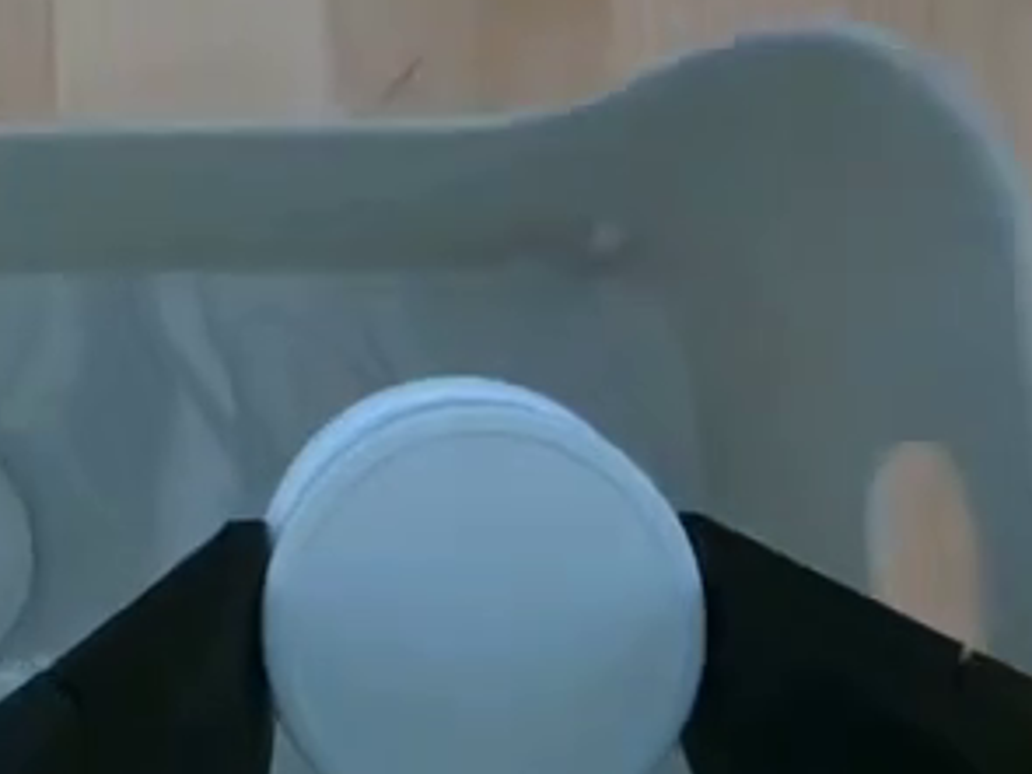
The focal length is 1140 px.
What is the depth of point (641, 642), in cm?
8.9
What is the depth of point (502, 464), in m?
0.090
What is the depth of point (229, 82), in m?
0.199
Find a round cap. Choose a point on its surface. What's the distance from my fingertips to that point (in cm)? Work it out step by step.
Where the fingertips would meet: at (457, 552), depth ≈ 11.0 cm
Round cap: at (477, 583), depth ≈ 9.0 cm
Ahead = object depth - fingertip depth = 9.0 - 11.0 = -2.0 cm
Right of the fingertips ≈ 0.0 cm
Down from the fingertips ≈ -0.1 cm
Straight-line distance = √(ahead² + right² + down²) = √((-2.0)² + 0.0² + (-0.1)²) = 2.0 cm
